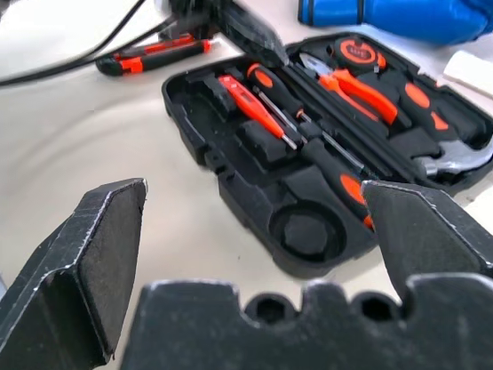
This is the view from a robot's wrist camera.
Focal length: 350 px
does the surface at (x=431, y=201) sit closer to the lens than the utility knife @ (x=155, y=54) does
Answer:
Yes.
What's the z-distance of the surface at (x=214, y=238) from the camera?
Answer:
I'd estimate 27.3 cm.
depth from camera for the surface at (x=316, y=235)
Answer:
I'd say 26.5 cm.
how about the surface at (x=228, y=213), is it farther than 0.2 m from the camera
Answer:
Yes.
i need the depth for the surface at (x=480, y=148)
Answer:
Its depth is about 34.5 cm.
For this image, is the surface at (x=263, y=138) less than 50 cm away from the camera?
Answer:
Yes.
